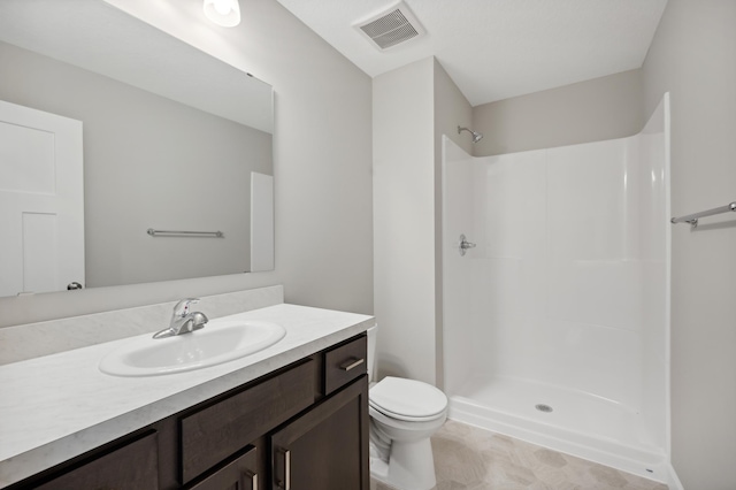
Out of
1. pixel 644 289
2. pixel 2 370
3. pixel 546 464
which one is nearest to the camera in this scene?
pixel 2 370

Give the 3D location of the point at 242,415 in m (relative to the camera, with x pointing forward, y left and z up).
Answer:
(0.78, 0.30, -0.41)

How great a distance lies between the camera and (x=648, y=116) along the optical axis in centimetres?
211

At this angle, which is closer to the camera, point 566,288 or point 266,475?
point 266,475

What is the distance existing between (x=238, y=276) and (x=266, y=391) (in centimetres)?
72

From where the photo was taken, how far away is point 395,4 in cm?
162

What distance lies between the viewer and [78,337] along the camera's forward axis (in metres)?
0.95

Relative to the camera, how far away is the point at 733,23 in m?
1.04

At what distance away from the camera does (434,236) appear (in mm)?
2105

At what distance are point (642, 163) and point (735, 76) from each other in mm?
1345

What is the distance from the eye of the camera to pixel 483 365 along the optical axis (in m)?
2.79

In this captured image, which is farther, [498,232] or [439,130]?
[498,232]

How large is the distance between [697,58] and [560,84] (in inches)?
53.0

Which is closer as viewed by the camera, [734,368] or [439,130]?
[734,368]

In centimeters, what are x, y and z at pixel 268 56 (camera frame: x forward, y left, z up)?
(157, 48, 90)

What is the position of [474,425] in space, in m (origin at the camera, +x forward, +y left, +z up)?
(2.14, -0.70, -1.18)

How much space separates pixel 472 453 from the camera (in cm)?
186

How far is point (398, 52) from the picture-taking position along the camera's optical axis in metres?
2.05

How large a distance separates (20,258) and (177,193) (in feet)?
1.52

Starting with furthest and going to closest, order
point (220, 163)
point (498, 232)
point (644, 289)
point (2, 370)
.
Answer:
point (498, 232)
point (644, 289)
point (220, 163)
point (2, 370)

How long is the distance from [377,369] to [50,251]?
192 cm

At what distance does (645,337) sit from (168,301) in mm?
2753

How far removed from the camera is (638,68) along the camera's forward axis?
7.50ft
